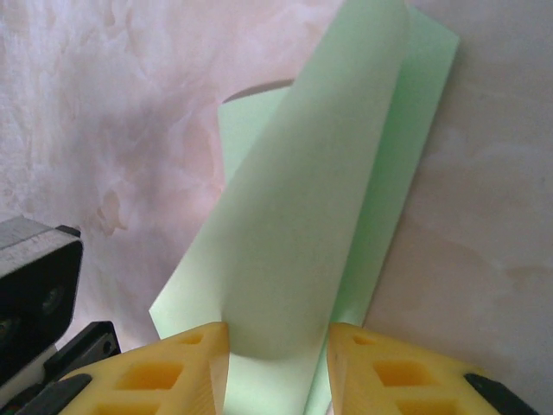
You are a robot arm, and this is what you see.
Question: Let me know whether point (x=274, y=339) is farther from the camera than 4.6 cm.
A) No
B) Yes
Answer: B) Yes

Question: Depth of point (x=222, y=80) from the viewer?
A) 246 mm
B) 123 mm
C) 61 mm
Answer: B) 123 mm

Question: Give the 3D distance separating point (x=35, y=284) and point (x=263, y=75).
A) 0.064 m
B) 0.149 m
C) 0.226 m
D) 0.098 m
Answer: D) 0.098 m

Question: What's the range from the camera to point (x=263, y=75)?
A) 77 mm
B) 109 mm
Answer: B) 109 mm

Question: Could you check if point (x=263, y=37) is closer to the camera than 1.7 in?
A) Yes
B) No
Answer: B) No

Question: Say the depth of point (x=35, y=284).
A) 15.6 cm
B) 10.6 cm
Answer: B) 10.6 cm

